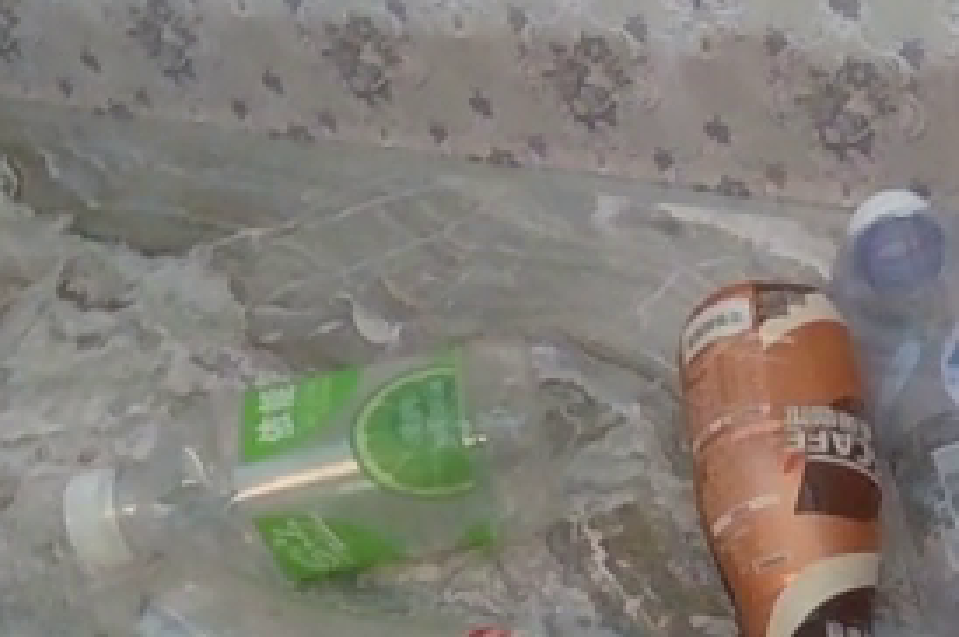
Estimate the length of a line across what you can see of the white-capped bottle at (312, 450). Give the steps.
True span: about 6.4 cm
Edges: (298, 379), (337, 571)
Apparent span = sqrt((337 - 298)^2 + (571 - 379)^2) = 196 px
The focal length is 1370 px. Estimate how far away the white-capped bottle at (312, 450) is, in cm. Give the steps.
Depth = focal length * true span / apparent span = 1370 * 6.4 / 196 = 44.7 cm
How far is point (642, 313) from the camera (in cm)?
54.0
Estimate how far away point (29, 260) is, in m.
0.620
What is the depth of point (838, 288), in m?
0.497
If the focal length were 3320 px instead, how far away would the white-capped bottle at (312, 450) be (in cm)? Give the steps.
Depth = focal length * true span / apparent span = 3320 * 6.4 / 196 = 108.4 cm
